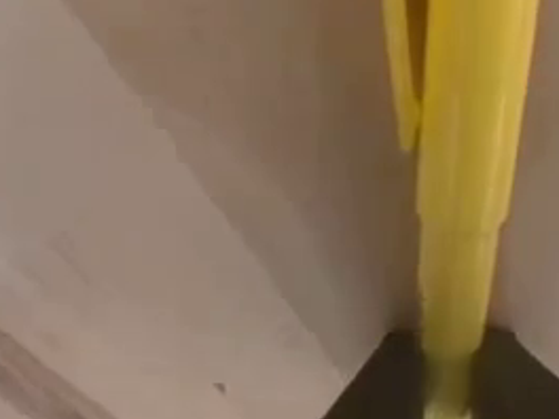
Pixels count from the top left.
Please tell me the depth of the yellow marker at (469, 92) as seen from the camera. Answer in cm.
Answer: 7.3
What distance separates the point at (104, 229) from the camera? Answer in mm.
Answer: 97
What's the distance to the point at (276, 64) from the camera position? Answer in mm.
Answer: 81
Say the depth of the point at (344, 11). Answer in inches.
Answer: 3.0
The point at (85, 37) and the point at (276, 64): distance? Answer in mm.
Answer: 22
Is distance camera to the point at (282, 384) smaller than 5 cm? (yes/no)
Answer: No.
